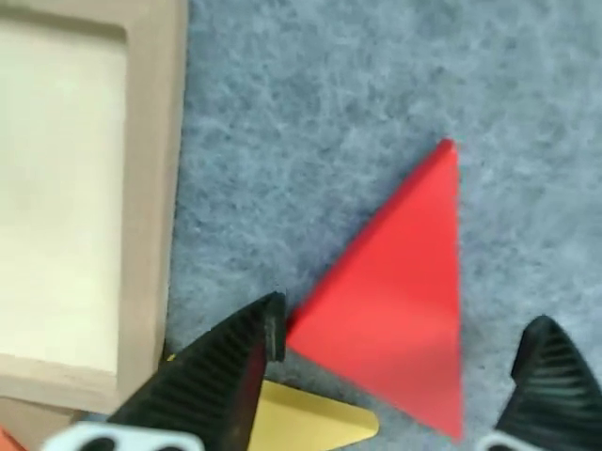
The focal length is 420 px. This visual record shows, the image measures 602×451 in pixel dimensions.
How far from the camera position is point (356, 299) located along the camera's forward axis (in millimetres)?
110

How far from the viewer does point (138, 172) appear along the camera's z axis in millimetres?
98

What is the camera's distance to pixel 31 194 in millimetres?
109

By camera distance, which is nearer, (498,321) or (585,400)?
(585,400)

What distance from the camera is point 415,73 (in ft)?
0.317

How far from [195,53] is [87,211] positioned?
50 millimetres

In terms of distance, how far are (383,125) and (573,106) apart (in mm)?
44

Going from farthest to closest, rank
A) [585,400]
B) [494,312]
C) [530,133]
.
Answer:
[494,312] → [530,133] → [585,400]

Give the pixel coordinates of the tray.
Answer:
(155, 188)

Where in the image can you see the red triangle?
(396, 291)

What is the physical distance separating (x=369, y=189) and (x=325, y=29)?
3.9 cm

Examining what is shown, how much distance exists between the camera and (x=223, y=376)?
0.089 m

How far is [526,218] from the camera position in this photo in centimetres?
11.0

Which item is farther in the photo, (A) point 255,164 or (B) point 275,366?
(B) point 275,366

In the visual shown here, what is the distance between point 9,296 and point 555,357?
0.468ft

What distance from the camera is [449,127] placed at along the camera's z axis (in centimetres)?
10.1

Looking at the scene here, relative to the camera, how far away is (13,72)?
0.097m

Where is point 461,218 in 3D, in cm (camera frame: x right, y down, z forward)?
(3.9, -0.2, 11.0)

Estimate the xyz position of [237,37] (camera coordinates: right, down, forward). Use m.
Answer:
(-0.017, -0.042, 0.094)
